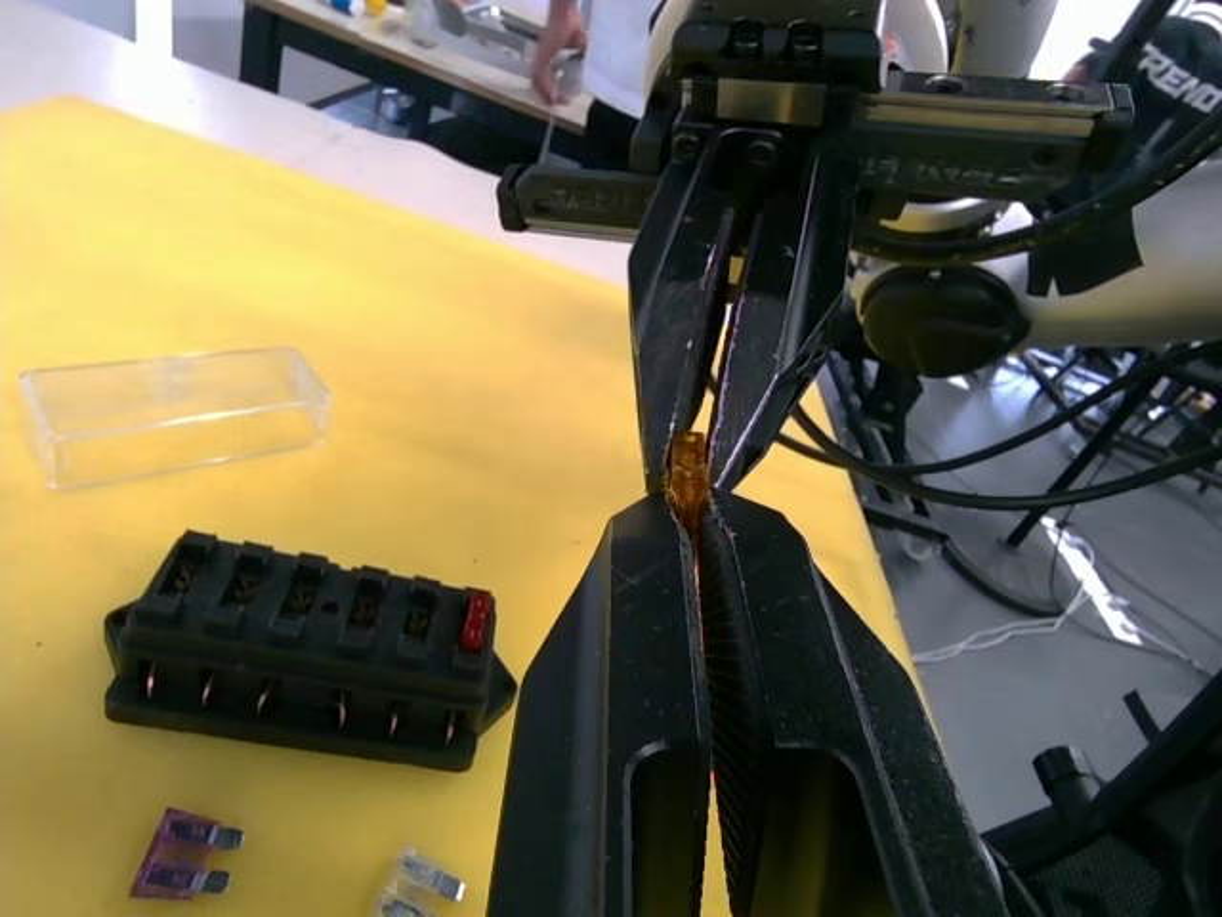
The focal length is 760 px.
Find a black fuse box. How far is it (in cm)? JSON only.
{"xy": [249, 640], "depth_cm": 18.7}
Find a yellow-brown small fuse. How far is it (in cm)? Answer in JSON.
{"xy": [690, 459], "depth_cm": 9.2}
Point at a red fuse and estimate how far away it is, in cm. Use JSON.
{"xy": [482, 602], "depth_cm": 21.4}
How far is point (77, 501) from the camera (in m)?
0.239
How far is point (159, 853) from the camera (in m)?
0.164
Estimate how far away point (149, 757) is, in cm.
18.6
